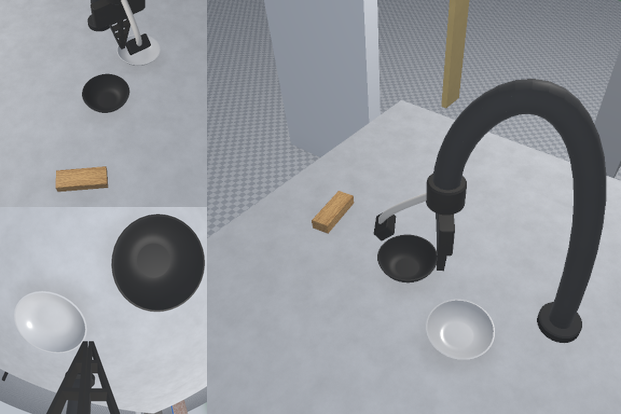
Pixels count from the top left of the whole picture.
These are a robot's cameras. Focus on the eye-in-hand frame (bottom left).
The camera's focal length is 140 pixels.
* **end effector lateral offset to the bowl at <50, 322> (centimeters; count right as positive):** -8.3
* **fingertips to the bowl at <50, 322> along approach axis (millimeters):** 115
